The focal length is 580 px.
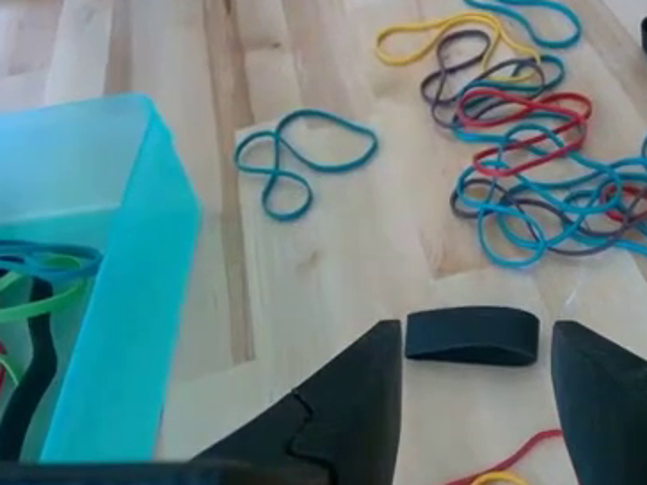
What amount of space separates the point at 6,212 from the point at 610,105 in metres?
0.345

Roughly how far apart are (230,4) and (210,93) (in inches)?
3.92

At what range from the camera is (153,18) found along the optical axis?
0.460m

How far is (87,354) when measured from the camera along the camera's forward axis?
0.218 metres

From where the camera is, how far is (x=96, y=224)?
13.54 inches

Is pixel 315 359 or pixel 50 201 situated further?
pixel 50 201

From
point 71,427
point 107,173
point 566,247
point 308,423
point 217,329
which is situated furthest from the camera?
point 107,173

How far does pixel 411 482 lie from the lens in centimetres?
21.6

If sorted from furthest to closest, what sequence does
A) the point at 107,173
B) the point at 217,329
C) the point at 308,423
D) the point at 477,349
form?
the point at 107,173 > the point at 217,329 > the point at 477,349 > the point at 308,423

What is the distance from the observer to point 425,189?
29.7cm

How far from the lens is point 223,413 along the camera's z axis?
257 mm

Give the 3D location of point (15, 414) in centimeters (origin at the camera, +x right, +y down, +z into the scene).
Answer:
(-13.0, 7.4, 27.2)

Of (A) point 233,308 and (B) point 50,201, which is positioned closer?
(A) point 233,308

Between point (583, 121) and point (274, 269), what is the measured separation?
0.179 m

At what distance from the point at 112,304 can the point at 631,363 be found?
20.1 cm

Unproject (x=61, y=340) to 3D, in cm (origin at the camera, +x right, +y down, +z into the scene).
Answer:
(-12.4, 4.7, 30.3)

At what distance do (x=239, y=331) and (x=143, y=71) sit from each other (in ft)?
0.753

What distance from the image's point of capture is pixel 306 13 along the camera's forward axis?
416mm

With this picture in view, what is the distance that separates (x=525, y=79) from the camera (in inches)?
12.55

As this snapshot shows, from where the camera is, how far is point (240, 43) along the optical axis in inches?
16.32

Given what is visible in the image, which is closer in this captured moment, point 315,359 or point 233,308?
point 315,359

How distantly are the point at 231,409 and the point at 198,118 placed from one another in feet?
0.642

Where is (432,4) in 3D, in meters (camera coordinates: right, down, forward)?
(0.075, -0.162, 0.385)
